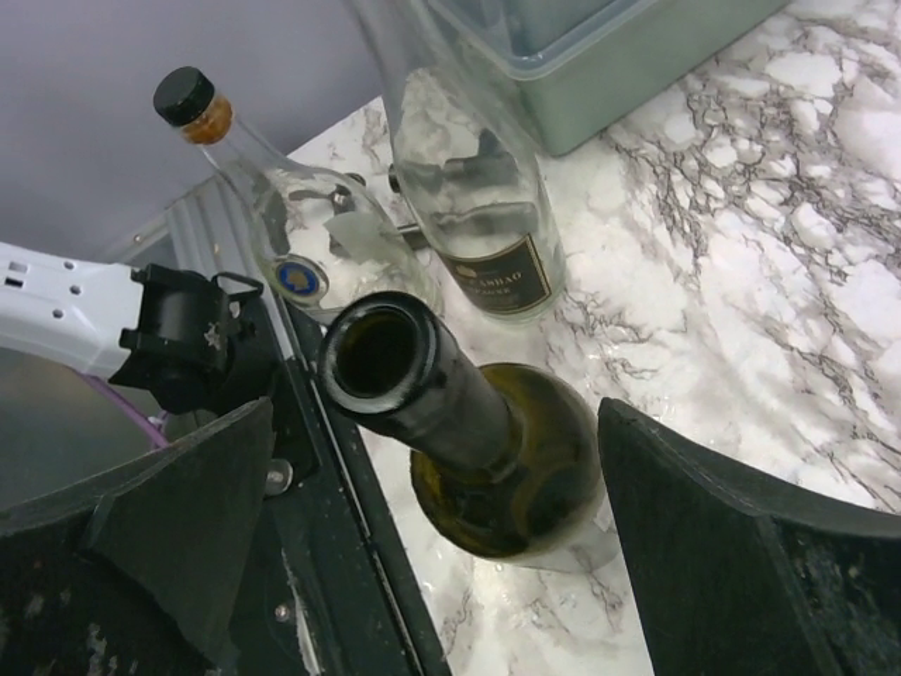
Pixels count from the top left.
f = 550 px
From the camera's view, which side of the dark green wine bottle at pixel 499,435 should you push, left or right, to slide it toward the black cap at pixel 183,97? right
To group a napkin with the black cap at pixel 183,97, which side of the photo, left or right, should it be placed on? left
